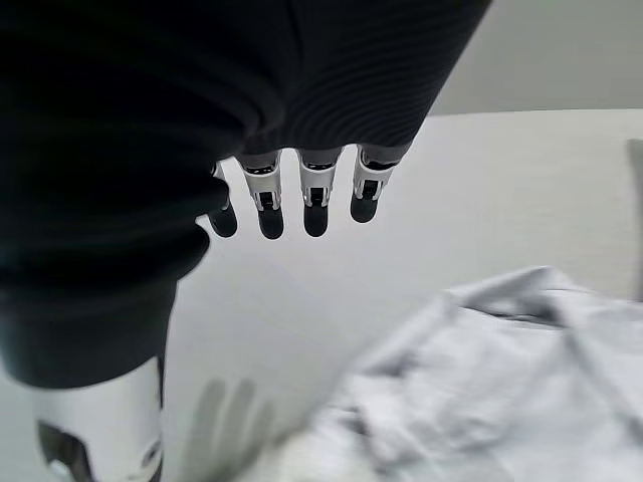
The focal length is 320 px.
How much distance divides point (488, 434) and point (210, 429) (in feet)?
0.67

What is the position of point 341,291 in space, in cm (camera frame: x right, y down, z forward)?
(3.4, 3.4, 30.5)

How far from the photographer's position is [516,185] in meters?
0.33

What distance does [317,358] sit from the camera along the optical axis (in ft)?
0.94

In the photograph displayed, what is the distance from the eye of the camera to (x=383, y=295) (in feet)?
1.02

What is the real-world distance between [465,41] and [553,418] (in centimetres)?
26.2

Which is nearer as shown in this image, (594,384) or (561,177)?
(594,384)

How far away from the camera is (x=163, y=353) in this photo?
0.08 meters

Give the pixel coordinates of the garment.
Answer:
(482,387)

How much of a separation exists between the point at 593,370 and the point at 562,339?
1.11 inches

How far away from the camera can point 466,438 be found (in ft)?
0.76

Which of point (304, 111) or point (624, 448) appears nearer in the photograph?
point (304, 111)

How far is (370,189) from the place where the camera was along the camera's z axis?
0.473 ft

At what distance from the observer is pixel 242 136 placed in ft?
0.21

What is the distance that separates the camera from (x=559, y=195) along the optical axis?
12.60 inches

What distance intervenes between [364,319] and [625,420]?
0.621 feet

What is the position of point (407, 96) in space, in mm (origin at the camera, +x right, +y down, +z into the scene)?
(24, -38, 77)

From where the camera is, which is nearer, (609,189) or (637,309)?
(637,309)
